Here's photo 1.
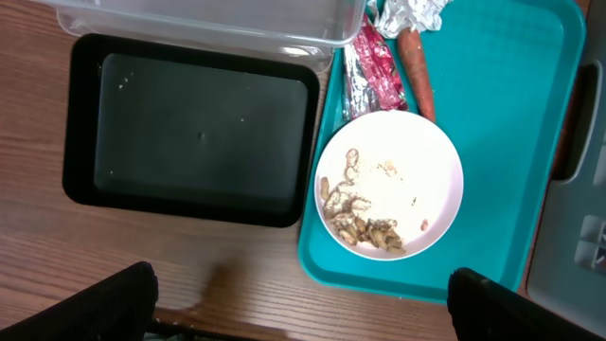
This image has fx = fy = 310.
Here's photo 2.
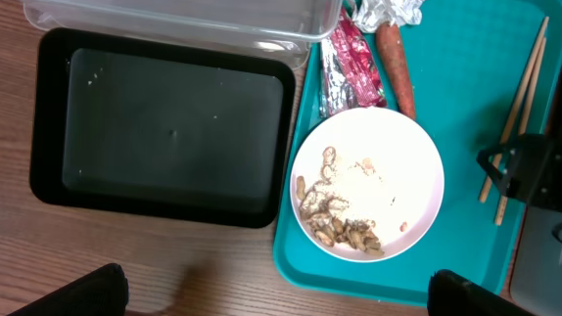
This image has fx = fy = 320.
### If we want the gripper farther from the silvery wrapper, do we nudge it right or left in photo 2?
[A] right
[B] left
[B] left

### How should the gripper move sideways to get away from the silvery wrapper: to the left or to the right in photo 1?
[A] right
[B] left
[B] left

